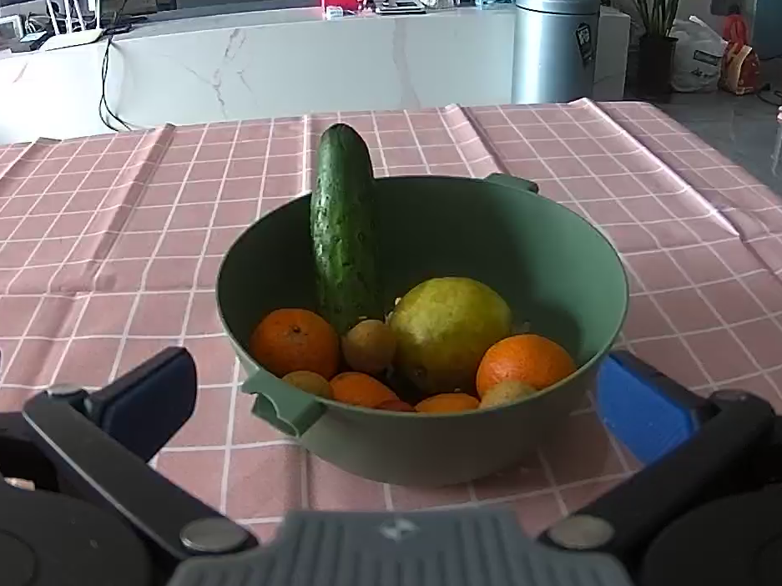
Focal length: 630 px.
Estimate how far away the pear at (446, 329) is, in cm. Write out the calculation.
True size ≈ 6.1 cm
Endpoints: (413, 386), (477, 279)
Size in the image = √((477 − 413)² + (386 − 279)²) = 125 px
Depth = focal length × true size / size in the image = 630 × 6.1 / 125 = 30.7 cm
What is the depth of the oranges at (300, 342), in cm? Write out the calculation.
True size ≈ 4.2 cm
Endpoints: (249, 342), (339, 342)
Size in the image = 339 − 249 = 90 px
Depth = focal length × true size / size in the image = 630 × 4.2 / 90 = 29.4 cm
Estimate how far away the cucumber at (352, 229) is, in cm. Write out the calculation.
True size ≈ 3.5 cm
Endpoints: (310, 232), (376, 228)
Size in the image = √((376 − 310)² + (232 − 228)²) = 66 px
Depth = focal length × true size / size in the image = 630 × 3.5 / 66 = 33.4 cm
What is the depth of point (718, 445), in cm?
7.3
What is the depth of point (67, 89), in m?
1.70
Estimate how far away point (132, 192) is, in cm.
54.1
